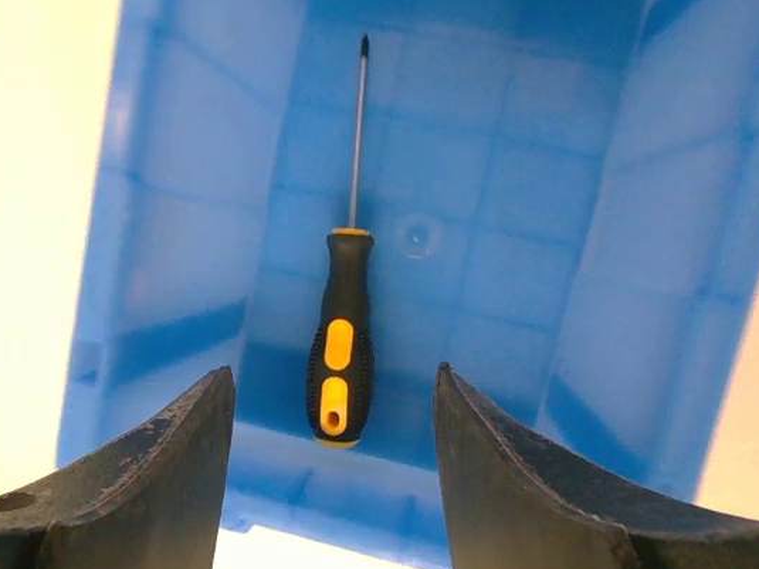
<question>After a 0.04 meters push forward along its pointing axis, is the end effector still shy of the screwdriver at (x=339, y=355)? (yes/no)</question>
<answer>yes</answer>
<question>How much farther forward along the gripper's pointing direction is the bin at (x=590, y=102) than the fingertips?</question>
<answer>0.126 meters</answer>
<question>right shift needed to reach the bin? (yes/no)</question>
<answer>yes</answer>
